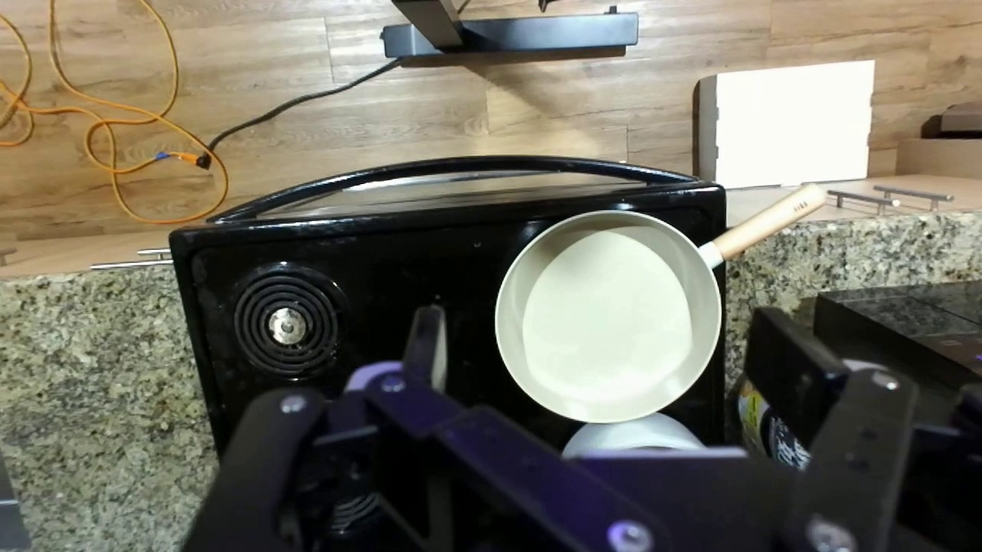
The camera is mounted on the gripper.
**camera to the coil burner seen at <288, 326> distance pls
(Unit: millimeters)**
Maybe 785 mm.

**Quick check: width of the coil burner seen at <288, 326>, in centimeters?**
14.3 cm or so.

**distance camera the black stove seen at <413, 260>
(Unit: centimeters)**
Estimated at 76.8 cm.

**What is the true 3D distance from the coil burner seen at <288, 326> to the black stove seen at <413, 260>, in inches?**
~7.9 in

